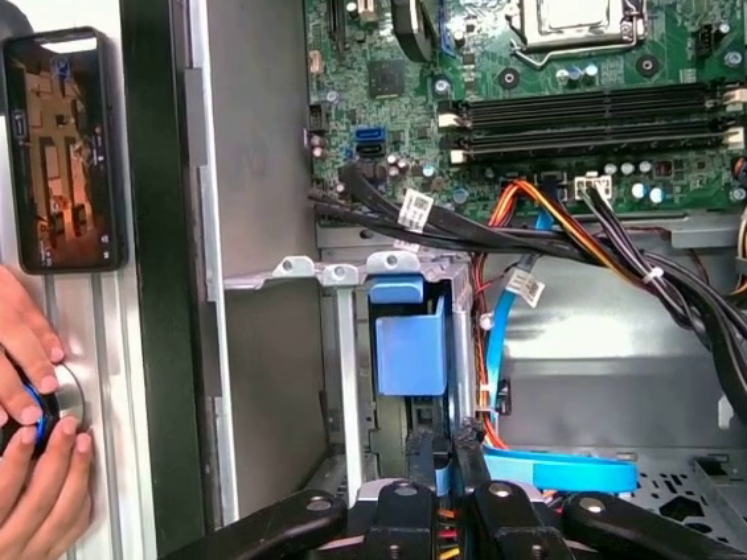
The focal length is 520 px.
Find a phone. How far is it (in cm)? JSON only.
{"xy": [66, 152], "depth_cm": 35.6}
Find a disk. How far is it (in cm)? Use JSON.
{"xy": [411, 346], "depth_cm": 17.1}
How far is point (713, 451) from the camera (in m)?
0.30
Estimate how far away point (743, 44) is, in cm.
27.6
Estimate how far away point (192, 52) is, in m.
0.17
